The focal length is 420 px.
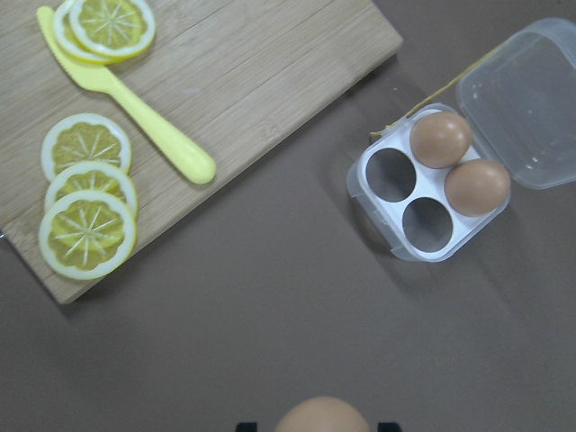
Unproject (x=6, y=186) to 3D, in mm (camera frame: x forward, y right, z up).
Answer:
(280, -189, 21)

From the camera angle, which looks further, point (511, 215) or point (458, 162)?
point (511, 215)

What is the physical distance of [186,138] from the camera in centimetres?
30.2

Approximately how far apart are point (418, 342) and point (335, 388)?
0.250 feet

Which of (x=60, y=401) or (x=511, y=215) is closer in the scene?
(x=60, y=401)

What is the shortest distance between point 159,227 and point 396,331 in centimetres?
19.8

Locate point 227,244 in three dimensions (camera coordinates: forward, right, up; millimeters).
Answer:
(318, -46, -20)

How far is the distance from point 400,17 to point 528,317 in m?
0.29

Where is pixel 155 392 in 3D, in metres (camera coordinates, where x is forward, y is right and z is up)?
(0.290, -0.092, -0.121)

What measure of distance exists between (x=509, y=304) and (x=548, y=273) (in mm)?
49

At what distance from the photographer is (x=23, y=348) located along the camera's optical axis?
279 millimetres

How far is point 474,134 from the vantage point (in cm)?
33.5

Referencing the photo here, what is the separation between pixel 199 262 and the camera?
0.31 m

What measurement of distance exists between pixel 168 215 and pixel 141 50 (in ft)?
0.40

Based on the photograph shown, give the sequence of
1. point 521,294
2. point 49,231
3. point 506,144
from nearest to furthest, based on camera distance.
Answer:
point 49,231 → point 506,144 → point 521,294

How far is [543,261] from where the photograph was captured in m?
0.37

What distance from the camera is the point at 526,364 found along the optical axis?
347 mm

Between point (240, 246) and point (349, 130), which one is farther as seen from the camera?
point (349, 130)

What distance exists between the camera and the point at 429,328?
33.7 cm

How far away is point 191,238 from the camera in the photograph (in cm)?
31.3

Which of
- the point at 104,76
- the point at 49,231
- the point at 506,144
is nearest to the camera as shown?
the point at 49,231

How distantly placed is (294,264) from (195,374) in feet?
0.35

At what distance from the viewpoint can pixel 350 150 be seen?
1.146 ft
